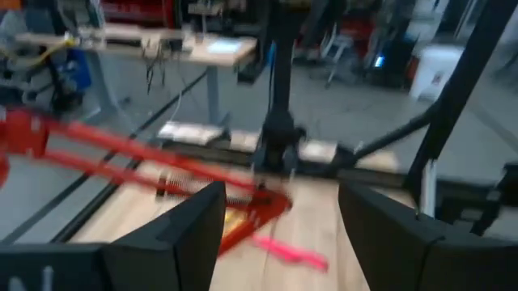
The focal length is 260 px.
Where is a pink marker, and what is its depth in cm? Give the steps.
Pixel: (290, 254)
Edge pixels: (253, 242), (328, 266)
Size in pixels = sqrt((328 - 253)^2 + (266 - 242)^2) = 79 px
Real size: about 15.1 cm
Distance from the camera = focal length * real size / size in pixels = 260 * 15.1 / 79 = 49.7 cm
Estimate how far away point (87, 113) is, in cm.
266.3
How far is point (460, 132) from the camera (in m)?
2.80
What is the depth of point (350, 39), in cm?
353.4
